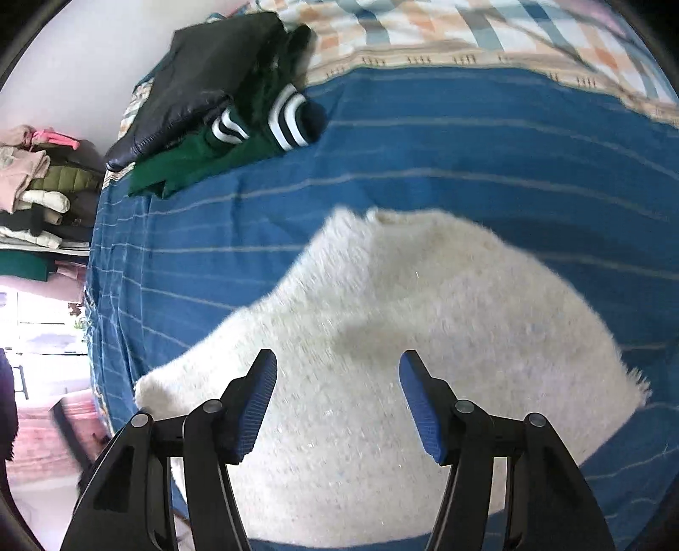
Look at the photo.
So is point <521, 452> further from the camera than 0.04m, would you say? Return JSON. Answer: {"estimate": true}
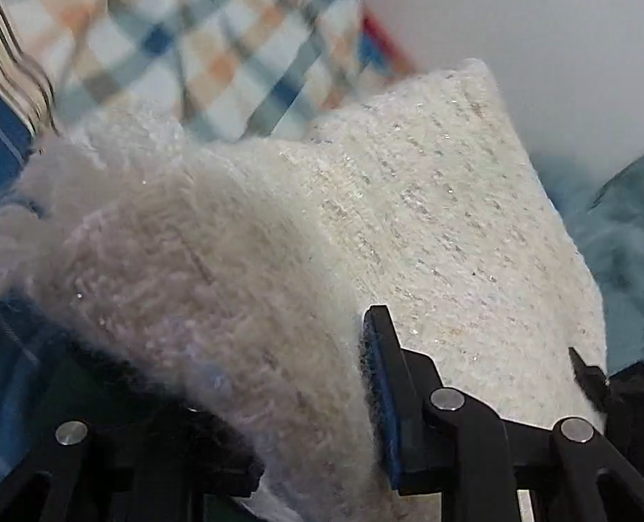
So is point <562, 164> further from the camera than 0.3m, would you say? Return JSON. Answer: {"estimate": true}
